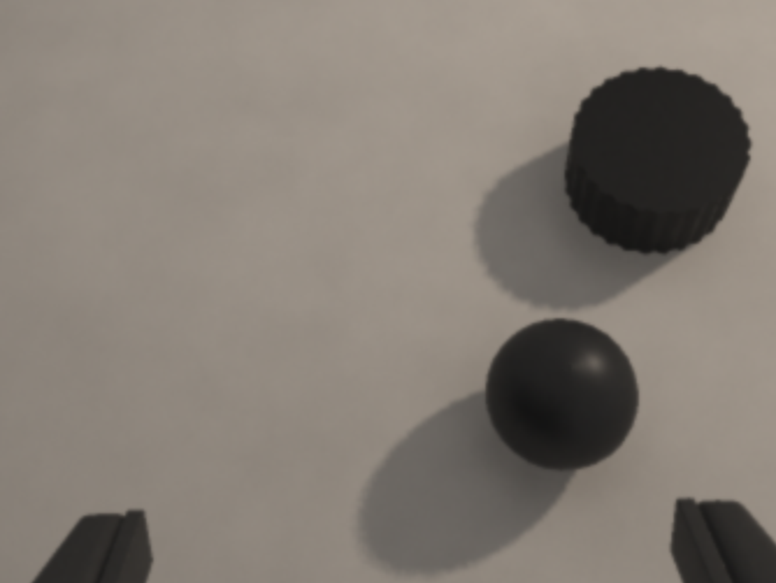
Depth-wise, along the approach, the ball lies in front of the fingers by 5.2 inches.
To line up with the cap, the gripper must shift right.
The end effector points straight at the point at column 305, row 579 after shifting 1.0 inches to the left and 5.2 inches down.
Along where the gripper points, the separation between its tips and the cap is 7.9 inches.
